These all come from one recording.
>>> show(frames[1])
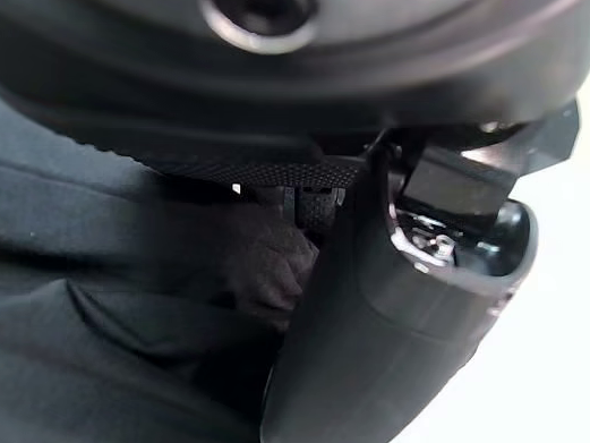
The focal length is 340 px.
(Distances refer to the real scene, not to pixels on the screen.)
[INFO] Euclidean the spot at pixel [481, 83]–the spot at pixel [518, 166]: 26 mm
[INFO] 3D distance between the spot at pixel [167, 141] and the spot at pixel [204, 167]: 25 mm
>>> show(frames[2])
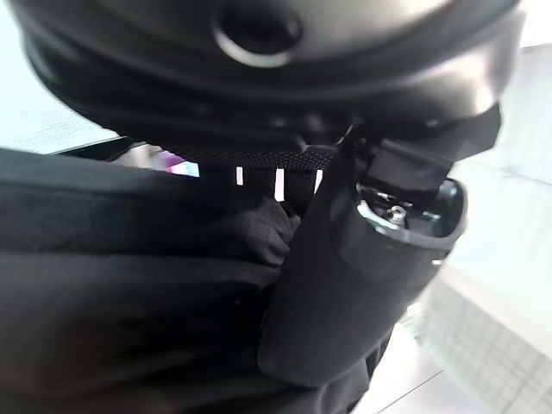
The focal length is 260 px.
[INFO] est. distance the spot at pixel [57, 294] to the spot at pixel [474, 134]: 148 mm
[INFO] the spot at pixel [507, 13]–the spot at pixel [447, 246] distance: 50 mm
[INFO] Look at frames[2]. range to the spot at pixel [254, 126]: 67 mm
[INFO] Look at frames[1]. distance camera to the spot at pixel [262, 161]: 83 mm
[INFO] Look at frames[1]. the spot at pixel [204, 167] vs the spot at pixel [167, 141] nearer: the spot at pixel [167, 141]
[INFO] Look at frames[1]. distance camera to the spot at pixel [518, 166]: 73 mm
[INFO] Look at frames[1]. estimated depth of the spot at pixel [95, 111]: 67 mm
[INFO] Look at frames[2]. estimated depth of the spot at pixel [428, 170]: 72 mm
